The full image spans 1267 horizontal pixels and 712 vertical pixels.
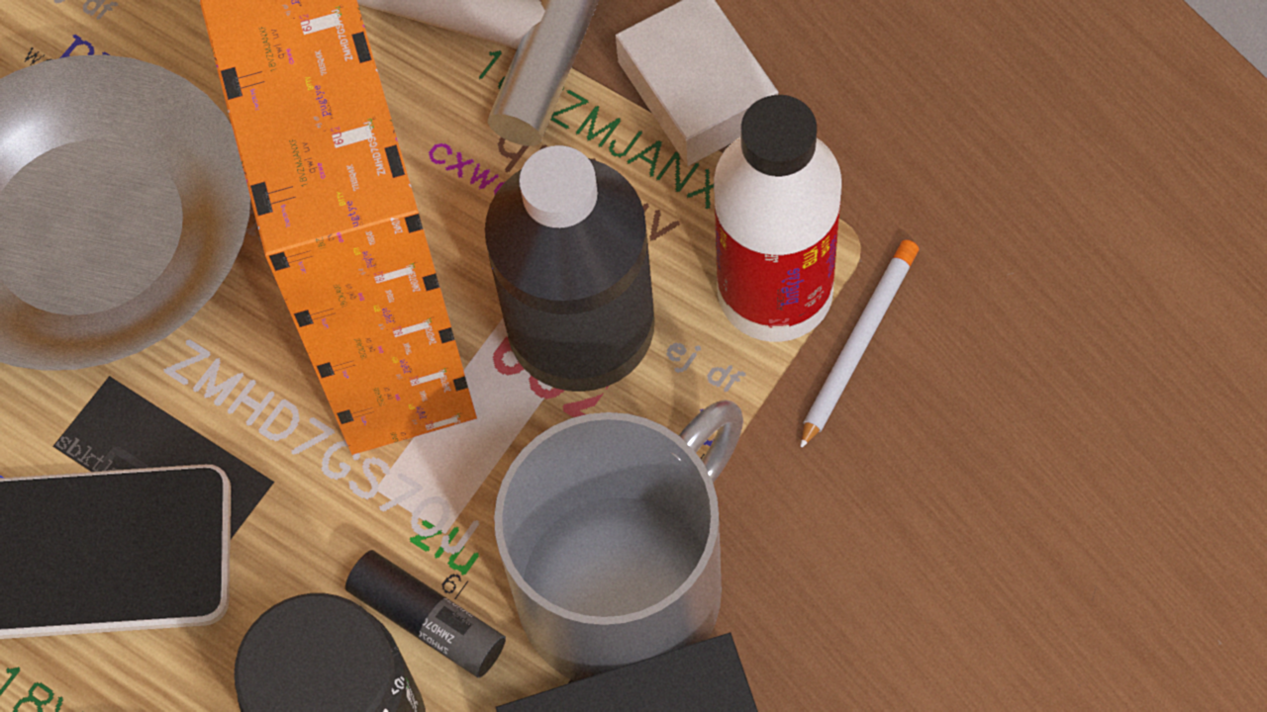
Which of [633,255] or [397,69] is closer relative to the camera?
[633,255]

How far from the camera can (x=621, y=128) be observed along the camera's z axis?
3.612ft

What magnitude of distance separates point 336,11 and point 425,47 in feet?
0.75

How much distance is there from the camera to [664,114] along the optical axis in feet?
3.54

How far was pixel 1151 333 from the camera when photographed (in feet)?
3.45

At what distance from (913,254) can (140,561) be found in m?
0.37

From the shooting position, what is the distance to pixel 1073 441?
3.385ft

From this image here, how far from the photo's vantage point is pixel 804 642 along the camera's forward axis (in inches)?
39.43

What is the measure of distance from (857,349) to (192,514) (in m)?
0.30

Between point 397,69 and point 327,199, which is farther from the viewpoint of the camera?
point 397,69

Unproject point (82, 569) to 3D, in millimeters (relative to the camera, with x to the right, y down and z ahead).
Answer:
(-238, 92, 1018)

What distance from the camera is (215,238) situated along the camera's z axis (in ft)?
3.51

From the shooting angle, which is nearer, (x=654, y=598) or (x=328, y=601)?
(x=328, y=601)

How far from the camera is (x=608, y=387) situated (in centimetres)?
104.9

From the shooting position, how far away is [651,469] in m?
0.98

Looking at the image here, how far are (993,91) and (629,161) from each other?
0.17m

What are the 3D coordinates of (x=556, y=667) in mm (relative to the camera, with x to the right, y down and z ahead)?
(-32, 131, 991)
